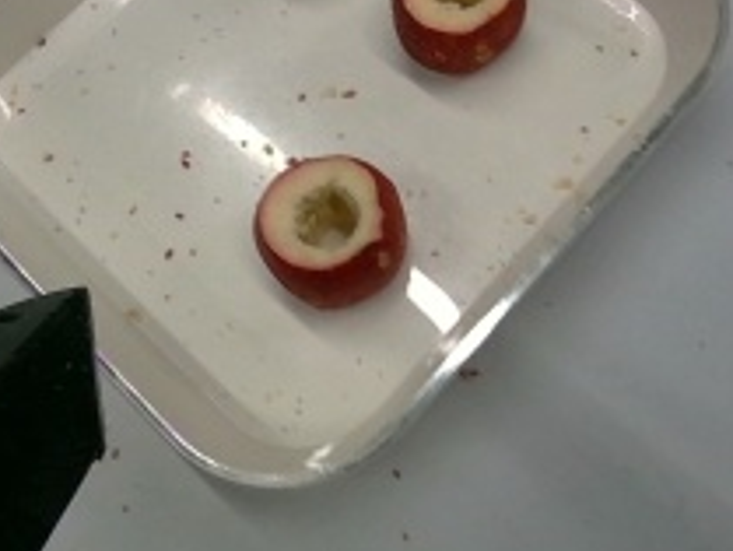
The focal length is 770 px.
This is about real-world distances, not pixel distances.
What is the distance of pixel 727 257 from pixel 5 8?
18.3 centimetres

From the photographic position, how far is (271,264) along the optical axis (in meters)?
0.15

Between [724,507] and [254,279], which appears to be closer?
[724,507]

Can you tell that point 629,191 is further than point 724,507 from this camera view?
Yes

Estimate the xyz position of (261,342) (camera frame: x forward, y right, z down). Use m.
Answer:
(0.165, -0.023, 0.014)

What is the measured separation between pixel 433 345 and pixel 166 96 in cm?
9.2

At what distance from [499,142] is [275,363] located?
0.229 feet

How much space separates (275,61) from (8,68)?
2.88 inches

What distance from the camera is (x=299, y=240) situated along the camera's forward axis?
15.0cm

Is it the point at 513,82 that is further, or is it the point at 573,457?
the point at 513,82

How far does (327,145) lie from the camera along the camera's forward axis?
0.580 feet

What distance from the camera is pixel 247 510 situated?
156 millimetres

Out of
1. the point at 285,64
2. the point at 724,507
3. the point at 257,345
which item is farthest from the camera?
the point at 285,64

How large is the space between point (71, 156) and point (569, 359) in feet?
0.42

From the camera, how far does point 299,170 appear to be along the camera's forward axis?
154mm

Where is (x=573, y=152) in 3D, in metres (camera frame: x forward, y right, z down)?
(0.168, 0.045, -0.027)

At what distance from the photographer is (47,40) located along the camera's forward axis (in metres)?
0.20

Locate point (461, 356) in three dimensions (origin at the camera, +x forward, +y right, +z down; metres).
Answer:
(0.141, 0.017, 0.015)

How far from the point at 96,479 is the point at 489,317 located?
0.09 metres

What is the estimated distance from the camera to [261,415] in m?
0.16

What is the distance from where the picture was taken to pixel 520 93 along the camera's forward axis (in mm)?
174

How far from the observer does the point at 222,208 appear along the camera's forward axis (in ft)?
0.58

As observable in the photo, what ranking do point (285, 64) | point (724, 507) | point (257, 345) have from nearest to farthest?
point (724, 507) < point (257, 345) < point (285, 64)
